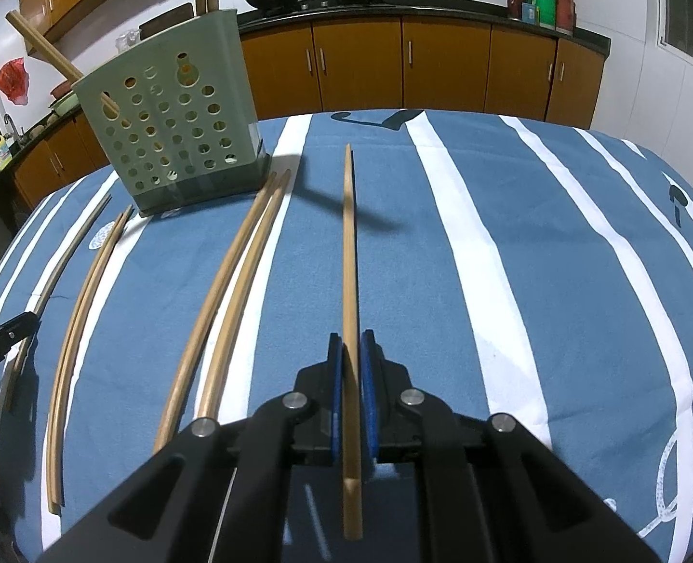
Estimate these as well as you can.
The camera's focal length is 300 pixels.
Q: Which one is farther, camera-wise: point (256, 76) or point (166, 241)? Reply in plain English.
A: Point (256, 76) is further away.
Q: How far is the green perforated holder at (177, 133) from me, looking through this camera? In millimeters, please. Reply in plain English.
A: 172 mm or so.
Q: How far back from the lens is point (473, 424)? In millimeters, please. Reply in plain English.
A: Approximately 71 mm.
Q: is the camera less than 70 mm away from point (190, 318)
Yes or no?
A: No
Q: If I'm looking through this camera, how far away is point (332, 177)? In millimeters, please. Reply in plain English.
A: Looks like 224 mm.
